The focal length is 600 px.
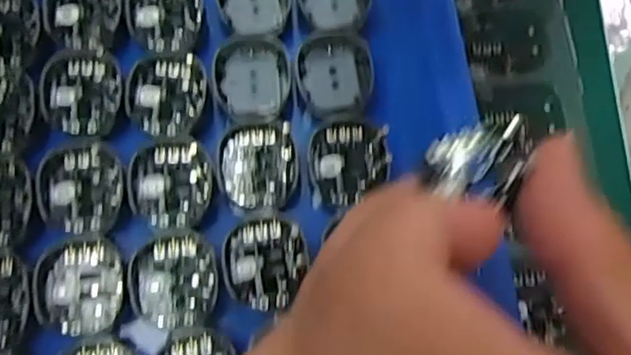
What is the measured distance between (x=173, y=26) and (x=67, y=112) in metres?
0.045

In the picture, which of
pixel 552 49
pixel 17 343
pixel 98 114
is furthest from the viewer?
pixel 552 49

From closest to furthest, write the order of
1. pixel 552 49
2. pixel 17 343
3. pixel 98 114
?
pixel 17 343
pixel 98 114
pixel 552 49

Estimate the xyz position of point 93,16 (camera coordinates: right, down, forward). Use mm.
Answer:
(-74, -54, 201)

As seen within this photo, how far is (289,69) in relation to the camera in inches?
7.79

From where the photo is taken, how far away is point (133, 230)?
17.9 centimetres

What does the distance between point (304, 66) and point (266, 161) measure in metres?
0.036

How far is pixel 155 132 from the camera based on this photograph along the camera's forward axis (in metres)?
0.189

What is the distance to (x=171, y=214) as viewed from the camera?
0.181 metres

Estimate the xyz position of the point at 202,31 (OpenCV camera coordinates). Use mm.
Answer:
(-38, -49, 202)

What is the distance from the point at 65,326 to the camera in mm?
171

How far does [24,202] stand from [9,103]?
0.111 feet

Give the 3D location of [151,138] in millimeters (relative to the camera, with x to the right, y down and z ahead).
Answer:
(-51, -12, 188)

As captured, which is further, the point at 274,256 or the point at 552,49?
the point at 552,49

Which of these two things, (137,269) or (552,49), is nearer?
(137,269)

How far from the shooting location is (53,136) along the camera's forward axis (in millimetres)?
187

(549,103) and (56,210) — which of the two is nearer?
(56,210)

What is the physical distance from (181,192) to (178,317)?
0.123 ft

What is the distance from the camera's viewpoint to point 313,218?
0.187 meters

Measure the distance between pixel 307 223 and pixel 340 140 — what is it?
0.028m

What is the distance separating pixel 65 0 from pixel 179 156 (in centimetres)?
6.9

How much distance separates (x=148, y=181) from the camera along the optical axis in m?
0.183

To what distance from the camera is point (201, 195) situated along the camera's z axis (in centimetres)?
18.3
